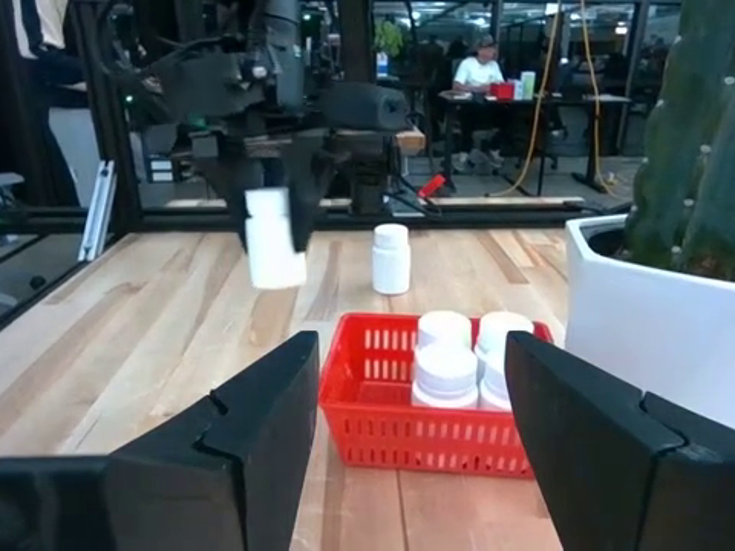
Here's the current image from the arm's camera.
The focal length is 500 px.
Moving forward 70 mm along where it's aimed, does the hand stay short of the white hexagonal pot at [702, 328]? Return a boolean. True
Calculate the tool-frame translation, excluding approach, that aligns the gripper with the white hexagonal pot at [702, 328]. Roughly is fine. Right 15 cm, down 6 cm.
